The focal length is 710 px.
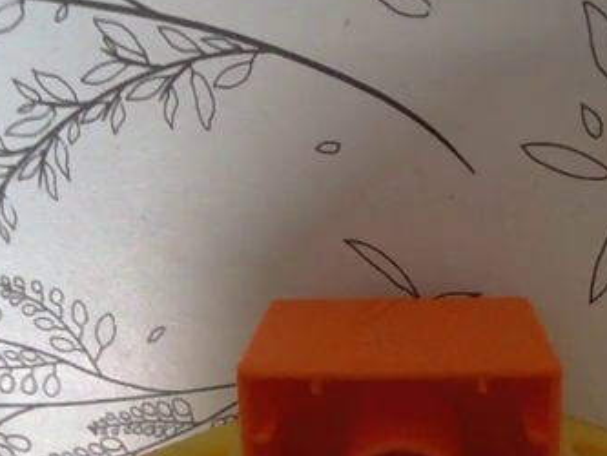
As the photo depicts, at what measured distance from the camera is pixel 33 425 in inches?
4.12

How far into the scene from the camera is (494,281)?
89mm

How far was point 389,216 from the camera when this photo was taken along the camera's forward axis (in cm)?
8.9

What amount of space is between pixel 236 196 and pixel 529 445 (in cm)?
4.5

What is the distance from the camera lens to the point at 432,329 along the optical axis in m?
0.08

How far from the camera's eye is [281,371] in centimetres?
7.3

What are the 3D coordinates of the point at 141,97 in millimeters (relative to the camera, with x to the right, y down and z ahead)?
(-20, -16, 90)

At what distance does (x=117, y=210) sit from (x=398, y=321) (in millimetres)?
39

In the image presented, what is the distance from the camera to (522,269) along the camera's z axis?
88mm

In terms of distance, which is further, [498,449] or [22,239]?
[22,239]

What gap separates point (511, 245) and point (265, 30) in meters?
0.04

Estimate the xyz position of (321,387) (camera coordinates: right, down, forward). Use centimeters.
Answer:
(0.2, 1.6, 7.4)

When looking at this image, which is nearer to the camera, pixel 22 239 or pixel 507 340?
pixel 507 340

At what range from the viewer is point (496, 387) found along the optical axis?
0.246ft

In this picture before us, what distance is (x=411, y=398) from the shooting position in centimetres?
7.5

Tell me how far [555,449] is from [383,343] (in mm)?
21

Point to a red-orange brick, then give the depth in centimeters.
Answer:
(400,416), 7.3 centimeters
